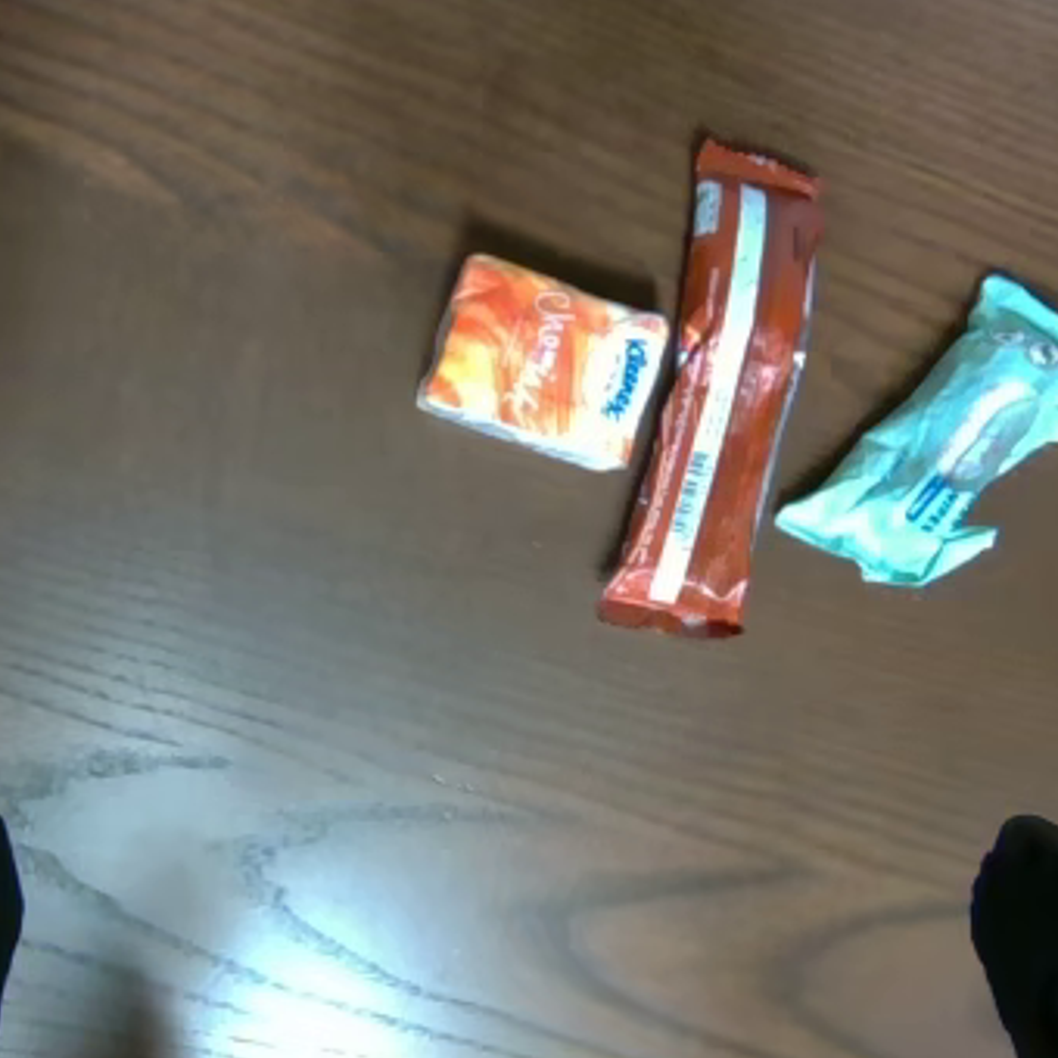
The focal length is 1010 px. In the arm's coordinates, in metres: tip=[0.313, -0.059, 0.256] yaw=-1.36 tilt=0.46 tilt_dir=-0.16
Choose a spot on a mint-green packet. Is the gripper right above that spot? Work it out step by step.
Mint-green packet: at (1031, 387)
Going straight down, the gripper lands at: (357, 588)
Gap right in the picture ≈ 0.230 m
Gap up in the picture ≈ 0.071 m
Picture right, in the arm's axes = (cos(yaw), sin(yaw)) = (cos(-1.36), sin(-1.36)) = (0.209, -0.978)
Picture up, in the arm's axes = (-sin(yaw), cos(yaw)) = (0.978, 0.209)
Move = gap right × picture right + gap up × picture up = 0.230 × (0.209, -0.978) + 0.071 × (0.978, 0.209) = (0.118, -0.210) m
Target = tip + move = (0.313, -0.059) + (0.118, -0.210) = (0.431, -0.269) m
Length of the move = √(0.118² + (-0.210)²) = 0.241 m
Lined up (within 0.02 m)? 0.241 ≥ 0.02, so no
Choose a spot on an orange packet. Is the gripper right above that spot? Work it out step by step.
Orange packet: at (549, 362)
Going straight down, the gripper lands at: (357, 588)
Gap right in the picture ≈ 0.060 m
Gap up in the picture ≈ 0.077 m
Picture right, in the arm's axes = (cos(yaw), sin(yaw)) = (cos(-1.36), sin(-1.36)) = (0.209, -0.978)
Picture up, in the arm's axes = (-sin(yaw), cos(yaw)) = (0.978, 0.209)
Move = gap right × picture right + gap up × picture up = 0.060 × (0.209, -0.978) + 0.077 × (0.978, 0.209) = (0.088, -0.043) m
Target = tip + move = (0.313, -0.059) + (0.088, -0.043) = (0.401, -0.102) m
Length of the move = √(0.088² + (-0.043)²) = 0.098 m
Lined up (within 0.02 m)? 0.098 ≥ 0.02, so no
